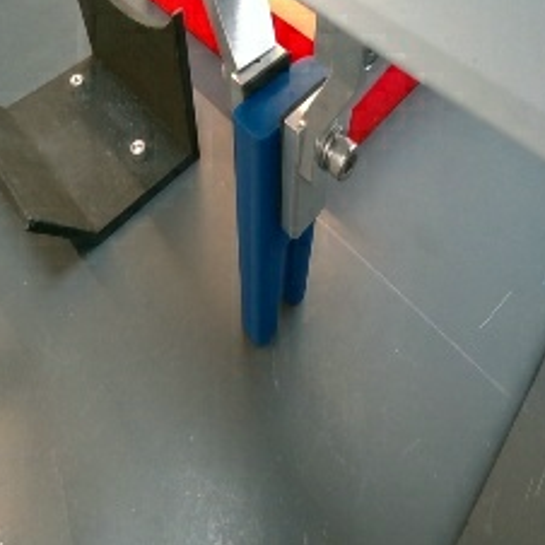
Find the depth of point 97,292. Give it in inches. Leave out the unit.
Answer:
8.0
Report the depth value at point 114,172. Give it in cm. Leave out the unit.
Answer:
23.2
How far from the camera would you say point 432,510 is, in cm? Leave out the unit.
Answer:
16.5
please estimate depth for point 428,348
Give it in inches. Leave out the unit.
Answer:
7.8
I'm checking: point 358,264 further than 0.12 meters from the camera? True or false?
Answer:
true
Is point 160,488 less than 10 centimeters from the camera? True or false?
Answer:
false
